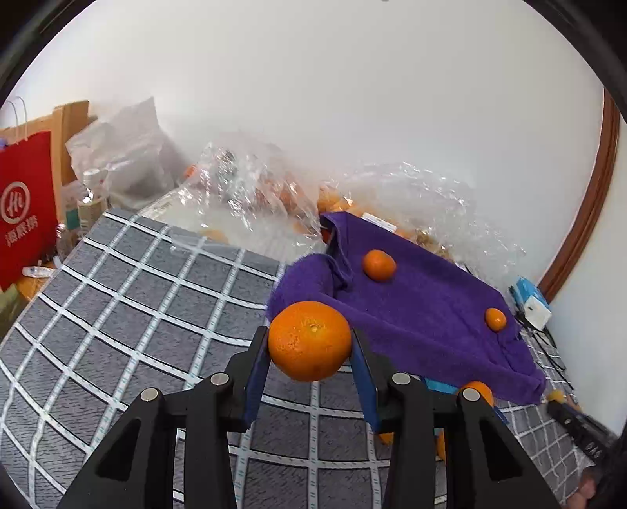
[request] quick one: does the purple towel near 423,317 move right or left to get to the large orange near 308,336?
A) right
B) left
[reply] B
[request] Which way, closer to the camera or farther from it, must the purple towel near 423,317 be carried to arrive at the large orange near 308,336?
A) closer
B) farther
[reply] A
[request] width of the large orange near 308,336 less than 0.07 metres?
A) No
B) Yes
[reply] B
